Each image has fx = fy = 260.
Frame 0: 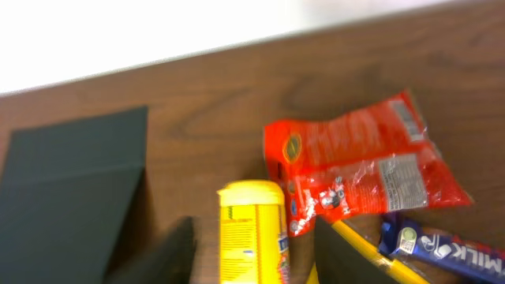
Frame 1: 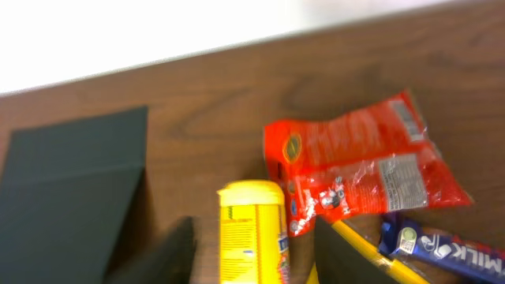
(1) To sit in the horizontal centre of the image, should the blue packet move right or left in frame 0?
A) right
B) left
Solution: B
